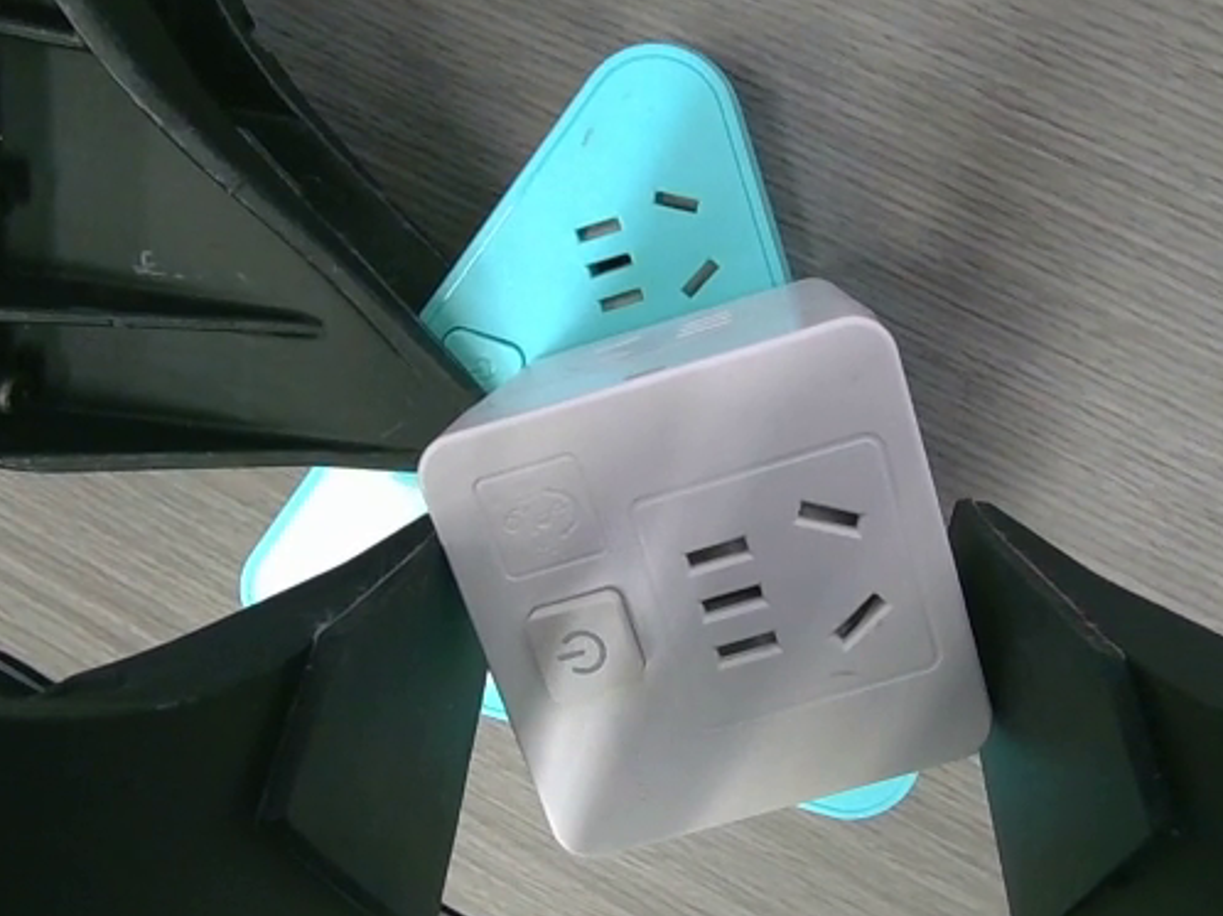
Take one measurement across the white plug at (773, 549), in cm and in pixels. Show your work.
Real size ≈ 5.7 cm
Opposite edges: (479, 634), (937, 503)
Size in pixels = √((937 - 479)² + (634 - 503)²) = 476 px
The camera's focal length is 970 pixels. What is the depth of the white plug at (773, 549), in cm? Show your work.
Distance from the camera = focal length × real size / size in pixels = 970 × 5.7 / 476 = 11.6 cm
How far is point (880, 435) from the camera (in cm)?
11.1
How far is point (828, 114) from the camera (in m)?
0.19
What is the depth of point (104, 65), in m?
0.13
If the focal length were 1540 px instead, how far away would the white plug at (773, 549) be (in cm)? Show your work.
Distance from the camera = focal length × real size / size in pixels = 1540 × 5.7 / 476 = 18.4 cm
